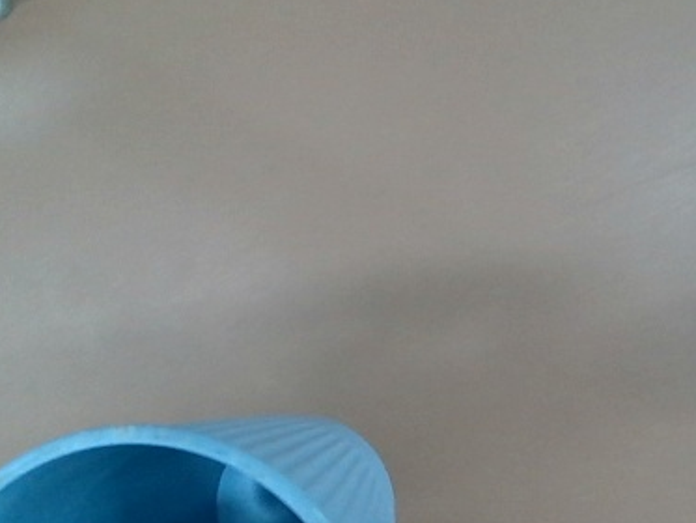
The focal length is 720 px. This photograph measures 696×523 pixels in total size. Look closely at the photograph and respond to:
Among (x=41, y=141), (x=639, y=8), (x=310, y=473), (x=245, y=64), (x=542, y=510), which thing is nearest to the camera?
(x=310, y=473)

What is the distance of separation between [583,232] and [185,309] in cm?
24.2

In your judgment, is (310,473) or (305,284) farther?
(305,284)

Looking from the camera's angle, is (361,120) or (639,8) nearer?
(639,8)

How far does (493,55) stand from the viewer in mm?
391

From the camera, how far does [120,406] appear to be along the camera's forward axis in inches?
18.63

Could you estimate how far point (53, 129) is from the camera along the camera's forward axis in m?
0.478

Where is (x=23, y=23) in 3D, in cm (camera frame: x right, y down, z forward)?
(-19.9, -14.6, 48.0)

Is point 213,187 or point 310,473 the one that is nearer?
point 310,473

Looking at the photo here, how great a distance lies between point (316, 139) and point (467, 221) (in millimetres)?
100

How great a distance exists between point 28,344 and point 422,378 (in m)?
0.262

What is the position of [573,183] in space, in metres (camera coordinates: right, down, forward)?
(0.122, -0.042, 0.381)

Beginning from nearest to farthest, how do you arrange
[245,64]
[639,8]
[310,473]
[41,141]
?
[310,473]
[639,8]
[245,64]
[41,141]

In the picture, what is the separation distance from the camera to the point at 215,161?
1.459ft

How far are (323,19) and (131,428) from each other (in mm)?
335

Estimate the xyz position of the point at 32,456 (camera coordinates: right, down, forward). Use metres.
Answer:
(-0.057, 0.035, 0.135)

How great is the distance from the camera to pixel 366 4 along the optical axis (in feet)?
1.352

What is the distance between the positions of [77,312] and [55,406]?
0.212ft

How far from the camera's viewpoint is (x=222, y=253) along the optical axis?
0.446 meters

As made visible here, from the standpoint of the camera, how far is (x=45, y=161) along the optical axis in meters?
0.481

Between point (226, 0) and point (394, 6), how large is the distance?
0.331 feet

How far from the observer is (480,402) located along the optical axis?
401mm

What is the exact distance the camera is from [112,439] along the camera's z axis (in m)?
0.132
